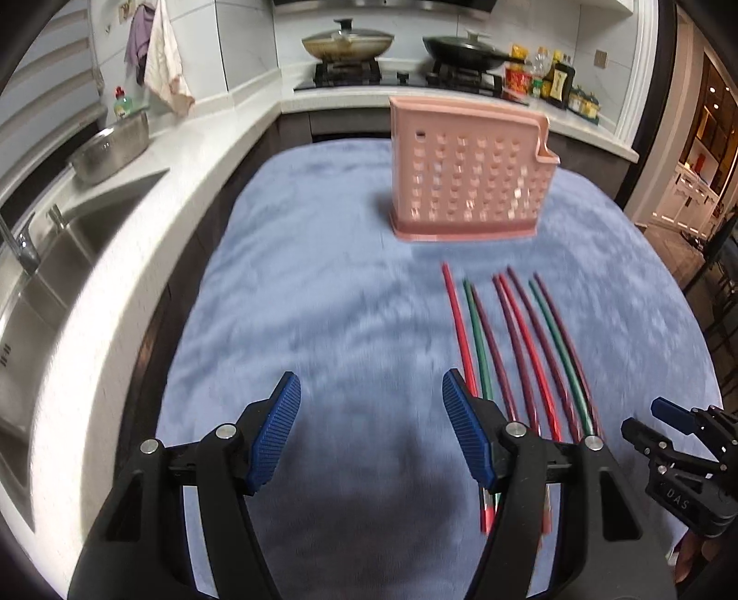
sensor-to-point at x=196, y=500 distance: 13.7 cm.
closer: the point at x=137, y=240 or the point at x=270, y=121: The point at x=137, y=240.
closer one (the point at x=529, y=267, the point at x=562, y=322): The point at x=562, y=322.
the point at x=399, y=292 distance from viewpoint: 25.4 cm.
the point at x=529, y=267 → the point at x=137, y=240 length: 44.8 cm.
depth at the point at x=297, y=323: 23.5 cm.
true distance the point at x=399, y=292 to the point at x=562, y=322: 16.4 cm.
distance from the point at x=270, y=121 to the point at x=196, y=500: 72.0 cm.
